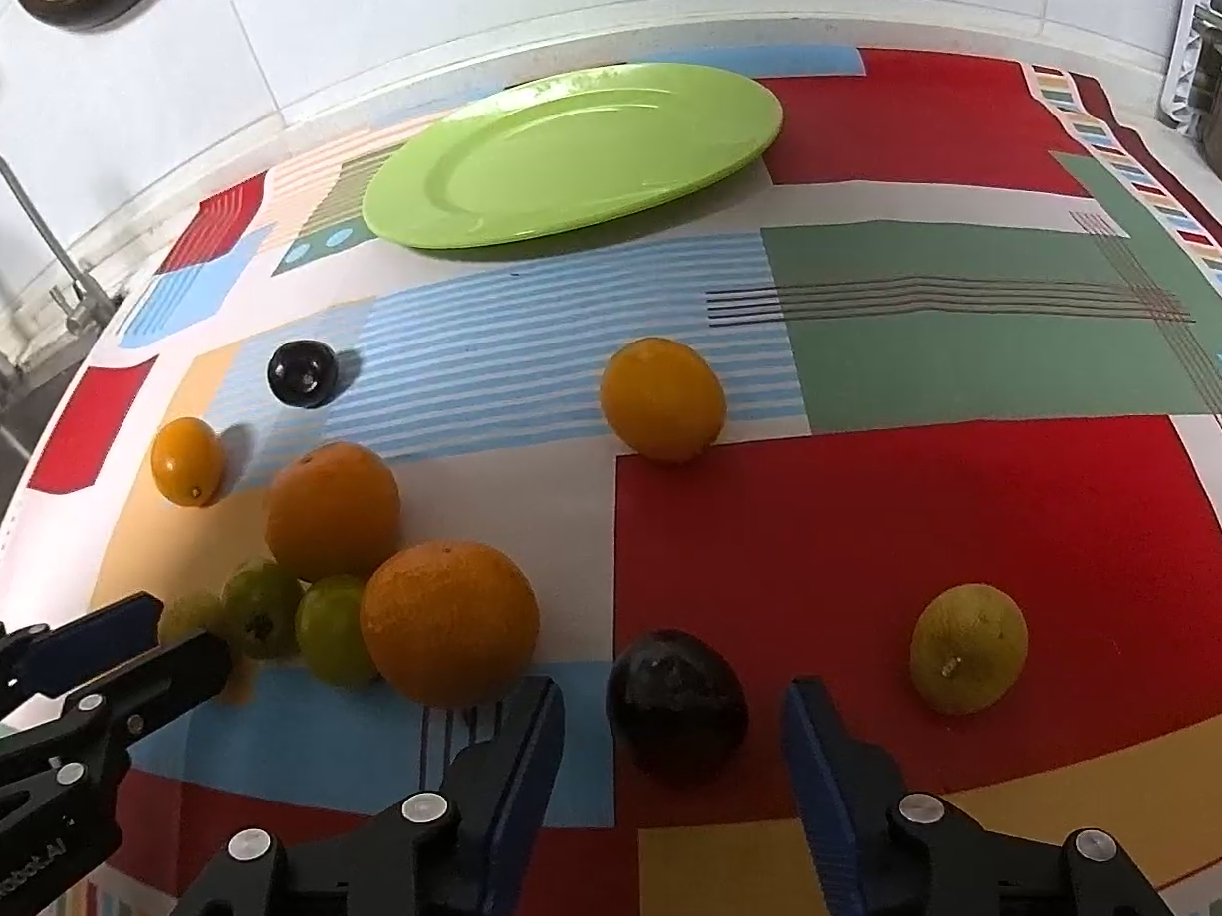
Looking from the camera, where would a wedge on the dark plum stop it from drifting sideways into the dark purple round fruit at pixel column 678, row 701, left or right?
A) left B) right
B
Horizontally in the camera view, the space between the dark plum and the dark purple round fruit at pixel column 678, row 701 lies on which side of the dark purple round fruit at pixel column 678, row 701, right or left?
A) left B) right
A
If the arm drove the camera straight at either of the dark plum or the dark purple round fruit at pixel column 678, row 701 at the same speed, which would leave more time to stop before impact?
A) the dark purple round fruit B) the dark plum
B
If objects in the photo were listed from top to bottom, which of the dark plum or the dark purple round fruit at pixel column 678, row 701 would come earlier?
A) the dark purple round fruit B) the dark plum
B
